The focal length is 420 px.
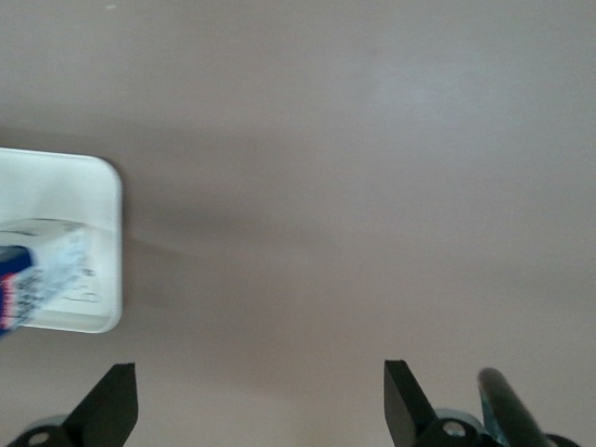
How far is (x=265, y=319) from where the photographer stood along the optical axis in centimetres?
51.7

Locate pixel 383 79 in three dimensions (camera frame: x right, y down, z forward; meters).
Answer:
(0.090, -0.152, 0.441)

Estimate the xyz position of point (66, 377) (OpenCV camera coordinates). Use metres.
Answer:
(-0.305, 0.203, 0.546)

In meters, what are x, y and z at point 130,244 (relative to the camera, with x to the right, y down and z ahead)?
(-0.200, 0.025, 0.496)

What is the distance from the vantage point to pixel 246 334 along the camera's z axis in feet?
1.716

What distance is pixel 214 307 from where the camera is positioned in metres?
0.515

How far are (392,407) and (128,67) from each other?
1.429 feet

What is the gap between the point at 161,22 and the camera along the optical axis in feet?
1.412

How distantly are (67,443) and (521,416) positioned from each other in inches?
4.81

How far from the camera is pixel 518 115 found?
0.448 metres

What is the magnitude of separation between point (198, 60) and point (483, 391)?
41.0cm

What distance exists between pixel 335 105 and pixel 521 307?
1.065 feet

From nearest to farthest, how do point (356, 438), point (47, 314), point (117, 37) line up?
1. point (117, 37)
2. point (47, 314)
3. point (356, 438)

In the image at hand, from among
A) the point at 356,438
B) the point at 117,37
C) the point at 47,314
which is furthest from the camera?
the point at 356,438

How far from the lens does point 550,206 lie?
473 mm

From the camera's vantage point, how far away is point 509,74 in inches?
17.21

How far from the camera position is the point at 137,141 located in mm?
463

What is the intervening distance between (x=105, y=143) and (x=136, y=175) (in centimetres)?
4.8

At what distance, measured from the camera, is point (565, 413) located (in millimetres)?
543

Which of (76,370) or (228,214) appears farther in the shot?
(76,370)

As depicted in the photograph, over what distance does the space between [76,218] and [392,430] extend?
0.454m

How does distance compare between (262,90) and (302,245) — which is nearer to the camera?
(262,90)
